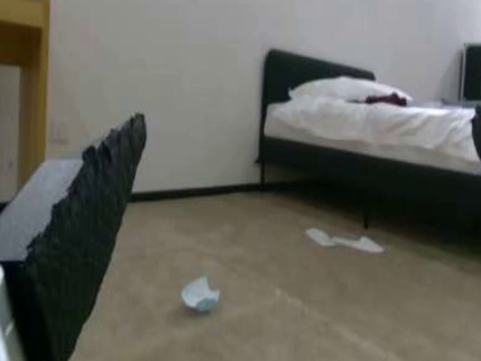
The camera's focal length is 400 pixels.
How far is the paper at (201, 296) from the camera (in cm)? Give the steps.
Actual span ≈ 10.3 cm
Endpoints: (189, 283), (213, 308)
Span in pixels = √((213 - 189)² + (308 - 283)²) = 35 px
Depth = focal length · actual span / span in pixels = 400 · 10.3 / 35 = 117.7 cm
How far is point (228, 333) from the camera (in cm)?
115.5
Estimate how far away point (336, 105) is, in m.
2.60
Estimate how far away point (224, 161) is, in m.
2.83
